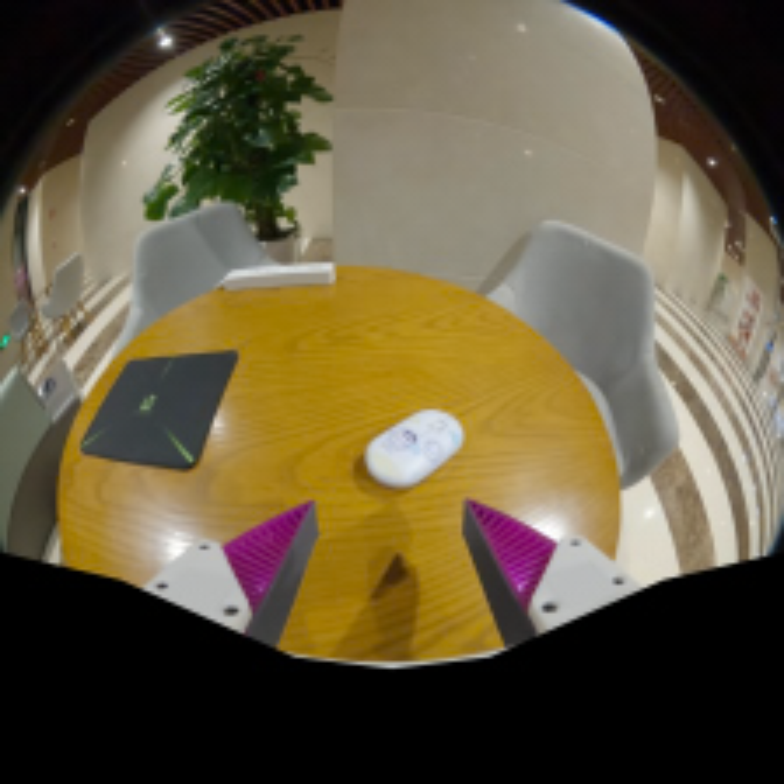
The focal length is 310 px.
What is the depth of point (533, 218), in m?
0.925
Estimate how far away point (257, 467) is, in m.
0.275
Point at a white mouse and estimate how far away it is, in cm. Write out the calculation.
Position in the image: (407, 453)
Opposite edges: (400, 426), (429, 469)
Apparent size = sqrt((429 - 400)^2 + (469 - 426)^2) = 52 px
Actual size: about 5.0 cm
Distance from the camera = focal length * actual size / apparent size = 310 * 5.0 / 52 = 29.8 cm
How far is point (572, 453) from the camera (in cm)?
30.1
